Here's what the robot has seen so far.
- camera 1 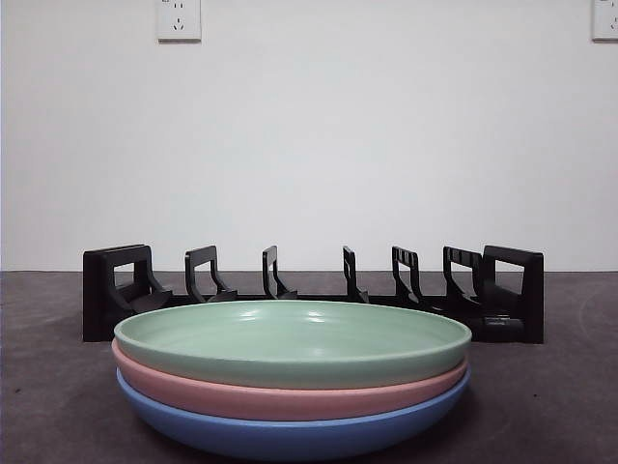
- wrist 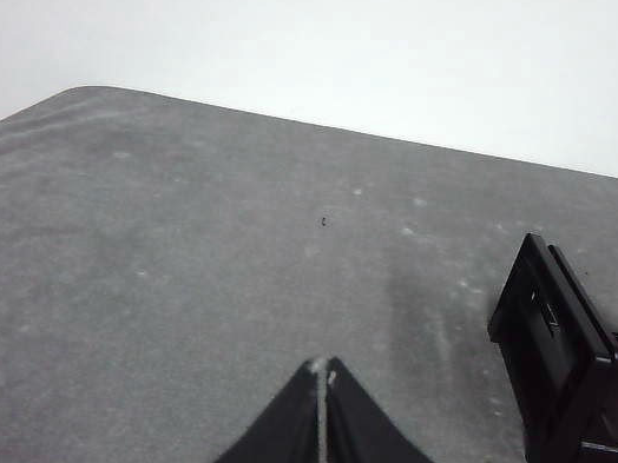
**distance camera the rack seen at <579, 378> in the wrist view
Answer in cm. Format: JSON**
{"answer_cm": 23.9}

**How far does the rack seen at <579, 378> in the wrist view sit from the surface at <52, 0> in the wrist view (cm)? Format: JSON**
{"answer_cm": 71.2}

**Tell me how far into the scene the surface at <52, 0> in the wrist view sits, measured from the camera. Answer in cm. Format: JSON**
{"answer_cm": 67.8}

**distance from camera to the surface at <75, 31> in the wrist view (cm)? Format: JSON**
{"answer_cm": 69.2}

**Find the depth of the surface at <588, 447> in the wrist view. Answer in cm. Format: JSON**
{"answer_cm": 25.6}

